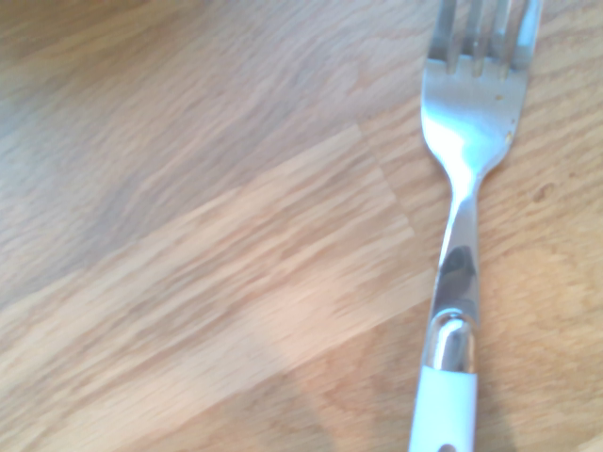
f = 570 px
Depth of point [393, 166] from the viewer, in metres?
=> 0.171 metres.
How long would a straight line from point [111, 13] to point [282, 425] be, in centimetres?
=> Around 13.5 centimetres.
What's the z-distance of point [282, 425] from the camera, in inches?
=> Approximately 6.6 inches.
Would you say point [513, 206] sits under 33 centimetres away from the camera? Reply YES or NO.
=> YES
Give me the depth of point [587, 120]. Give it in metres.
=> Roughly 0.168 metres from the viewpoint.
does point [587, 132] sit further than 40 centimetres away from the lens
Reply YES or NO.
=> NO
